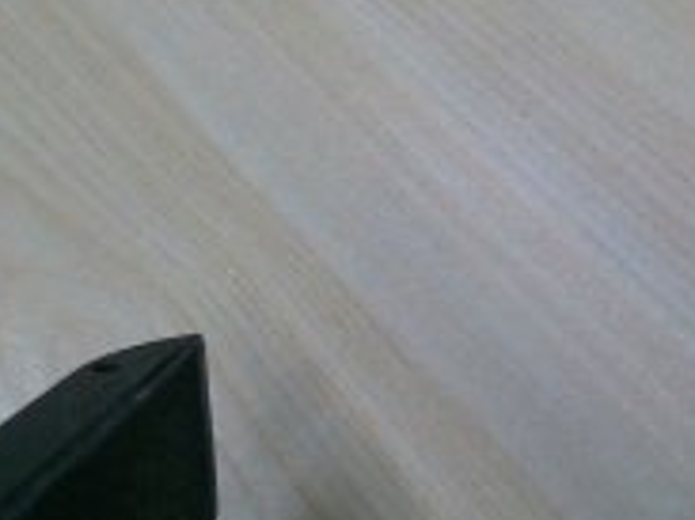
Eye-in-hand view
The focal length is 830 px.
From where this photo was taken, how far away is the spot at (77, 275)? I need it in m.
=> Estimated at 0.135 m.
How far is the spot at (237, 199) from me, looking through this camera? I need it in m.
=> I'd say 0.136 m.
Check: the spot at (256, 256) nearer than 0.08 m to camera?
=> no
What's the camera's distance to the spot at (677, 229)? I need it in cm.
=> Estimated at 11.7 cm.
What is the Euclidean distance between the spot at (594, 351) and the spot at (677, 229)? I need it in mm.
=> 24 mm or so.
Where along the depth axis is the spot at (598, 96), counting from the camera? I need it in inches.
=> It's 5.2 in away.
